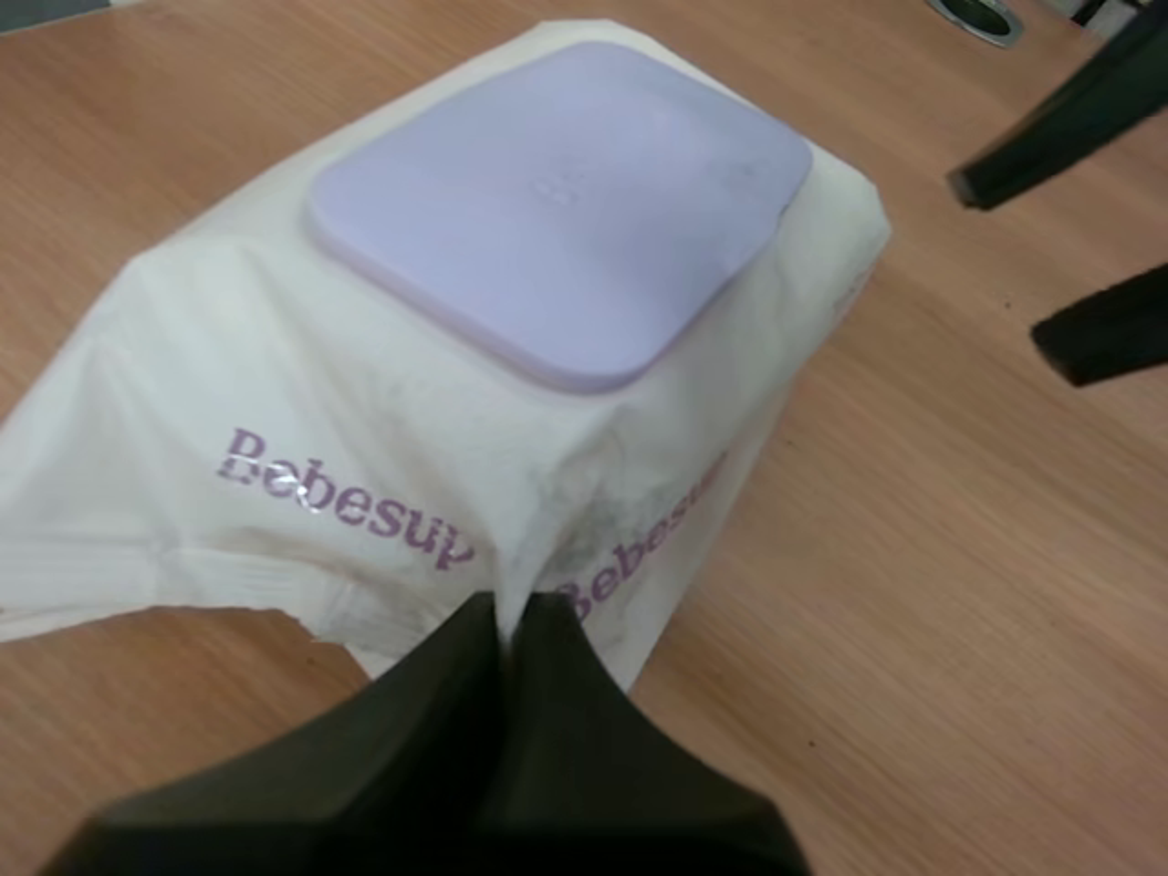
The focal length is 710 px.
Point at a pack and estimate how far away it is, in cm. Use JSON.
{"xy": [367, 420], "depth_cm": 11.9}
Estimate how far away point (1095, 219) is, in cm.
37.6
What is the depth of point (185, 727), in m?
0.14
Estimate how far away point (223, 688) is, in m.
0.15
